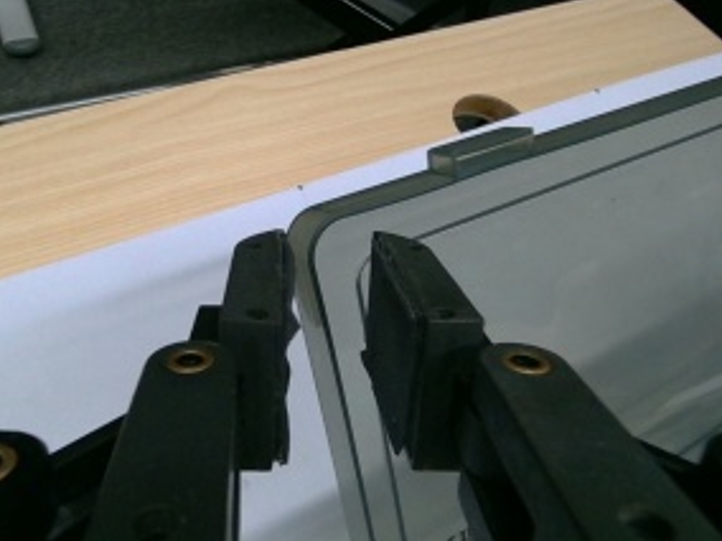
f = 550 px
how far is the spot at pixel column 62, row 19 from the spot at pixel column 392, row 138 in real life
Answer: My estimate is 117.7 centimeters.
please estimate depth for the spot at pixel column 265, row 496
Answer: Maybe 18.7 centimeters.
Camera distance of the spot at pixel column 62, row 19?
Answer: It's 114.8 centimeters away.
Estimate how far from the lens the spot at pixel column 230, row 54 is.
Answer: Somewhere near 123.1 centimeters.
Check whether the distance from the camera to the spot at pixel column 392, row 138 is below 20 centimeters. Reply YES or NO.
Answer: NO.
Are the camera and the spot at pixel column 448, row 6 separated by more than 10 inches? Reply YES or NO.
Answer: YES.
